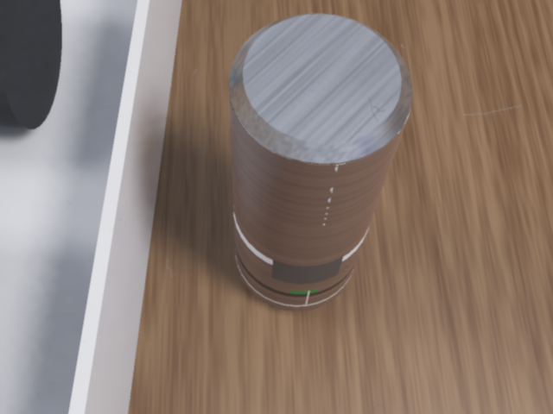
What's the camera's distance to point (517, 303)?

around 0.316 meters

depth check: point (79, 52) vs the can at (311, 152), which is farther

point (79, 52)

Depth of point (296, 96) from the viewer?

around 0.198 meters

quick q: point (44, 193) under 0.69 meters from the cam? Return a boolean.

true

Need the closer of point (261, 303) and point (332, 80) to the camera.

point (332, 80)

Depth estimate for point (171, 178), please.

around 0.338 meters

